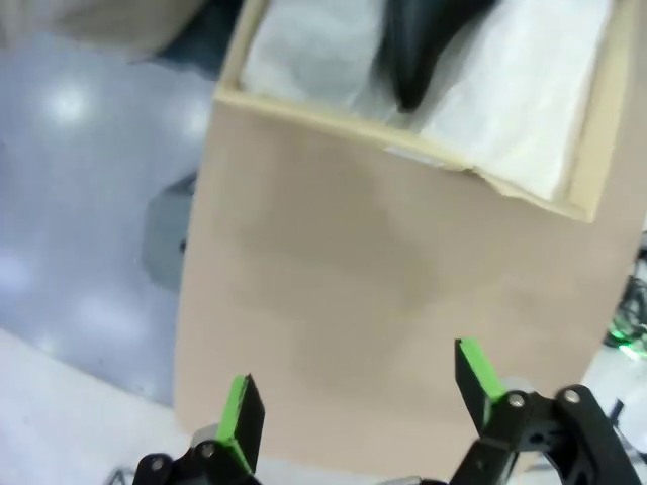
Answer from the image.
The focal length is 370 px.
The estimated depth of pixel (16, 361) from the camera is 153.7 cm.
The estimated depth of pixel (88, 58) from the camera is 117.5 cm.
The estimated depth of pixel (412, 27) from the camera is 27.5 cm.
The estimated depth of pixel (346, 389) from the camera is 46.7 cm.
The estimated depth of pixel (344, 344) from the camera is 45.0 cm.
